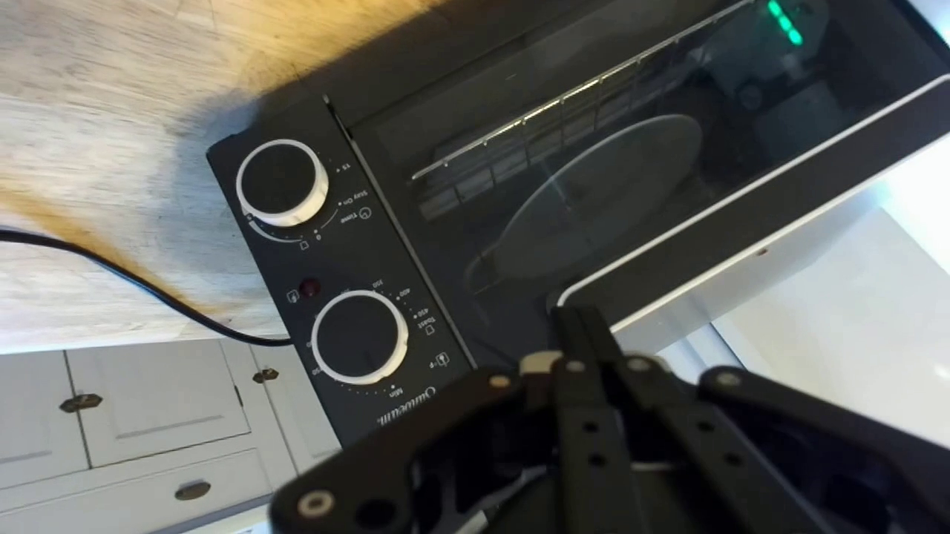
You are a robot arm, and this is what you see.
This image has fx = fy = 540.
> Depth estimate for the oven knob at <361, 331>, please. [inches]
The depth is 10 in.
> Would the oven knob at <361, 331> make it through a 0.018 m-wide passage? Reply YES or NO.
NO
